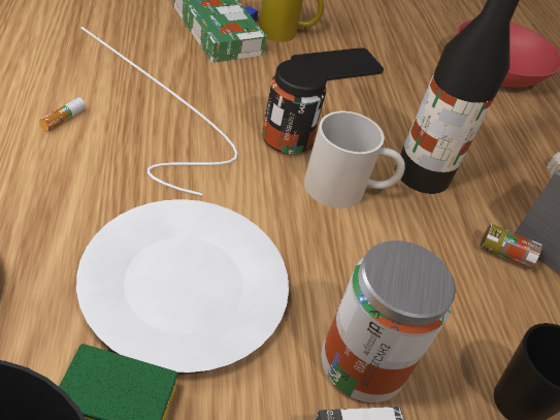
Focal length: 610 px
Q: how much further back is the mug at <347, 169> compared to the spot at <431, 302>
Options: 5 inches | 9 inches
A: 9 inches
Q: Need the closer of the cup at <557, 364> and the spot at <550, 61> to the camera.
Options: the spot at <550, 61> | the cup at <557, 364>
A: the cup at <557, 364>
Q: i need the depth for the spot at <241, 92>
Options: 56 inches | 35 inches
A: 35 inches
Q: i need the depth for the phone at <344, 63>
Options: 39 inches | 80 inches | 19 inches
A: 39 inches
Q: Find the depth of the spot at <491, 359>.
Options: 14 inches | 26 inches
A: 26 inches
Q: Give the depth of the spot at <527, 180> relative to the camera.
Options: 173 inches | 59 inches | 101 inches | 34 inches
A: 34 inches
